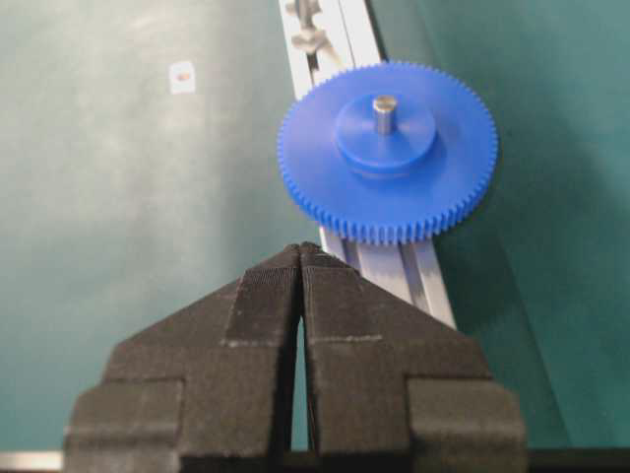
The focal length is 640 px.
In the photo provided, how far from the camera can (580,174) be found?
1.277 feet

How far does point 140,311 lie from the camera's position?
1.222 feet

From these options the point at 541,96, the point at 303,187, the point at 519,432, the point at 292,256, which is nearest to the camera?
the point at 519,432

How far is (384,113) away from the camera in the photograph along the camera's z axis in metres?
0.327

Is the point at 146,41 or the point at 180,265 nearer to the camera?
the point at 180,265

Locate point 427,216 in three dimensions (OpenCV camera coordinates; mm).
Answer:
(60, -15, 327)

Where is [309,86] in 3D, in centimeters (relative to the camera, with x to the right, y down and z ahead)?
(-0.1, -10.5, 41.9)

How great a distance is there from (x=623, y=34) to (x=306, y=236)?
26.9 cm

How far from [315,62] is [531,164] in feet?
0.512

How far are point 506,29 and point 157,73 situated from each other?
0.839 ft

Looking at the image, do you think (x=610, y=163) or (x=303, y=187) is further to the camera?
(x=610, y=163)

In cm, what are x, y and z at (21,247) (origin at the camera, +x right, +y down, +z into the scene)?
(-18.4, 0.1, 40.5)

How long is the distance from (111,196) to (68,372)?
0.121 metres

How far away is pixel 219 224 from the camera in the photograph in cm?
39.9

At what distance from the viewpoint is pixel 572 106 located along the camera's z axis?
417 mm

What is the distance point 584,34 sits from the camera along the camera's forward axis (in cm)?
44.9

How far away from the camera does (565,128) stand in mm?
409

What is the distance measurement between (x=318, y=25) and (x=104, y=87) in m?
0.164

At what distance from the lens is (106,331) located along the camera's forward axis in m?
0.368

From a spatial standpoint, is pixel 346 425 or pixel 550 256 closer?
pixel 346 425

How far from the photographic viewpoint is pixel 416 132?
33.8 cm

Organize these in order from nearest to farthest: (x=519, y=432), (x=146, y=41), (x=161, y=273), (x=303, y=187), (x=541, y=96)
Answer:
(x=519, y=432)
(x=303, y=187)
(x=161, y=273)
(x=541, y=96)
(x=146, y=41)

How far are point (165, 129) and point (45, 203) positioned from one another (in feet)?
0.308
